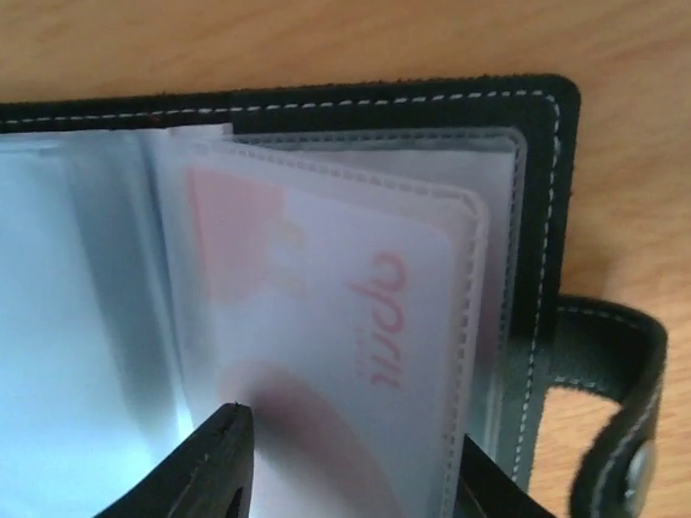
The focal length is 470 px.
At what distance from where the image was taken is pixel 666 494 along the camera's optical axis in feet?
0.38

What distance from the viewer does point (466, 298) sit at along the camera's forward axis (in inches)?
2.45

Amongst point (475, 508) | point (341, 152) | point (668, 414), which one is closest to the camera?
point (475, 508)

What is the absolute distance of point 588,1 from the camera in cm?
7.7

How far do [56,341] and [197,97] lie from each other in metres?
0.06

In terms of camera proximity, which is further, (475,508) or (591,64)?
(591,64)

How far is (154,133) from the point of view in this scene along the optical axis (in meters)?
0.08

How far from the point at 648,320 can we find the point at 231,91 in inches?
3.37

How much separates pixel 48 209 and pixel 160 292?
2.6 centimetres

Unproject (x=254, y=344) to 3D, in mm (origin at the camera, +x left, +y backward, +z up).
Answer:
(17, -85, -16)

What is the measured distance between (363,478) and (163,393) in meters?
0.05

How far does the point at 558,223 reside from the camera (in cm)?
8.7

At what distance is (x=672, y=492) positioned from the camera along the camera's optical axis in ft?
0.38

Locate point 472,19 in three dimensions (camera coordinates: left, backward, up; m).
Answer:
(-0.021, -0.079, 0.040)

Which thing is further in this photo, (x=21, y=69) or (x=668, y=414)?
(x=668, y=414)

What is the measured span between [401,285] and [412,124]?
0.096 feet

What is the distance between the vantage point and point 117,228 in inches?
3.48

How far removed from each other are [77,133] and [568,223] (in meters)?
0.09

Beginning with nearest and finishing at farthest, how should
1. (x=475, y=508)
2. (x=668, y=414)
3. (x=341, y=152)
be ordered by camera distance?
1. (x=475, y=508)
2. (x=341, y=152)
3. (x=668, y=414)

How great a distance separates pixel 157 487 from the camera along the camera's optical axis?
0.198 ft

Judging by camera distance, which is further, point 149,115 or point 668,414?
point 668,414

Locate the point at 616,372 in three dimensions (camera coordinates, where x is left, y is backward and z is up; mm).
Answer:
(-53, -93, -22)

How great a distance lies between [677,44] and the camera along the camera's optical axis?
79mm
